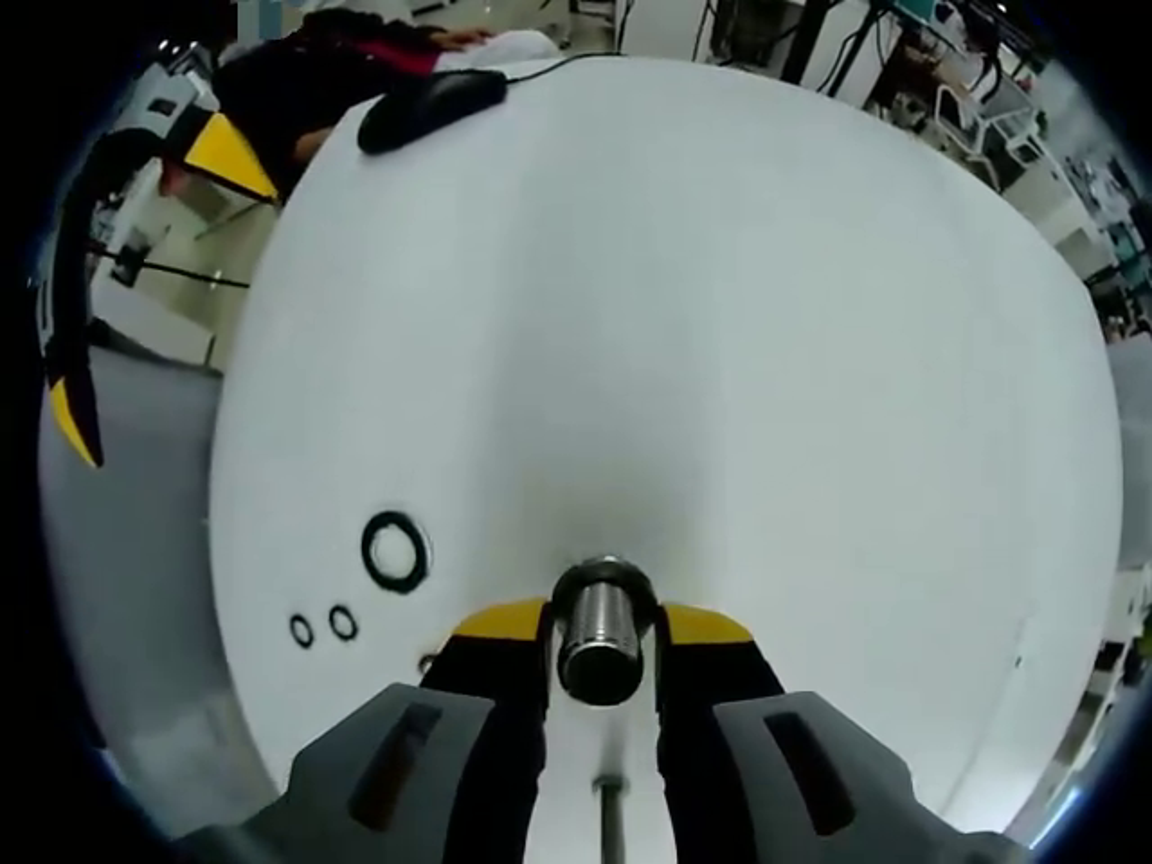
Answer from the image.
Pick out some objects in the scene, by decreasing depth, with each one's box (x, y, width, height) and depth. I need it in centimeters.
black rubber ring: [360, 511, 68, 83], 14.0 cm
black rubber ring: [551, 556, 110, 79], 12.9 cm

